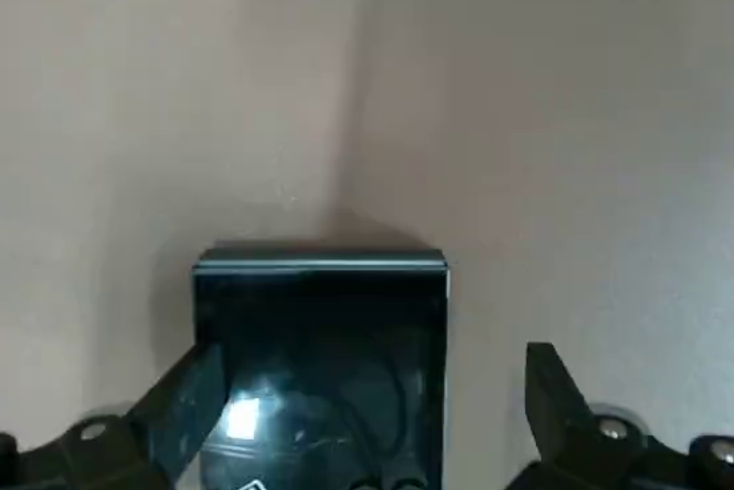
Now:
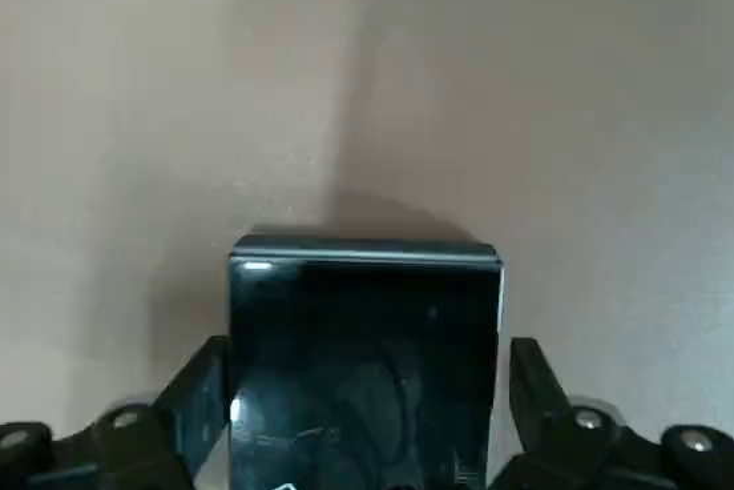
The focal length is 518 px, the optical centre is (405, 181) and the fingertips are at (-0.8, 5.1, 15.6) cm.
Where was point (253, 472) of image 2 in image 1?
[224, 471]
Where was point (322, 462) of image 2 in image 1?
[290, 459]
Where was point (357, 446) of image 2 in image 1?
[323, 443]
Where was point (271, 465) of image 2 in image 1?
[242, 463]
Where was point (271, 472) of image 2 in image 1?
[242, 470]
